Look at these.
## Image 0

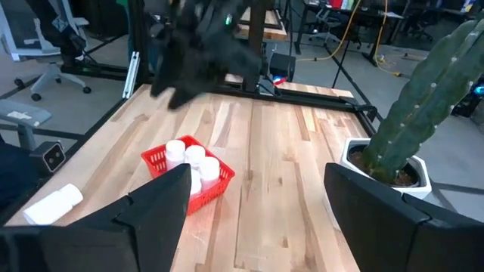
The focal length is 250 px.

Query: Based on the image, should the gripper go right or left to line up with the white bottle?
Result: left
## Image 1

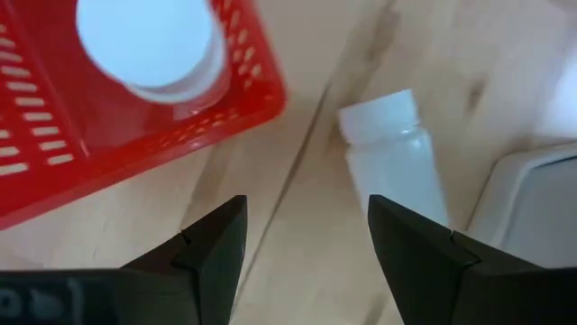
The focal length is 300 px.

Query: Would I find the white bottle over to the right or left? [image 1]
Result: right
